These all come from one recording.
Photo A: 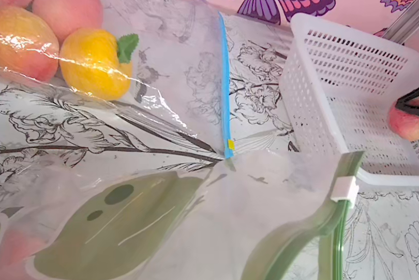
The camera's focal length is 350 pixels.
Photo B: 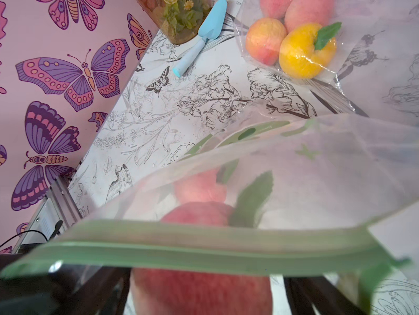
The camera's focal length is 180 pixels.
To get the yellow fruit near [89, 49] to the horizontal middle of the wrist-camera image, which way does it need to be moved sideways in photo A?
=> right
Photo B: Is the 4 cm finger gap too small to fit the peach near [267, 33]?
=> yes
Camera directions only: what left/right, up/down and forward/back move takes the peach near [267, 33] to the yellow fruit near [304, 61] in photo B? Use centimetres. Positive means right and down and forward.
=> [4.3, 5.6, -2.9]
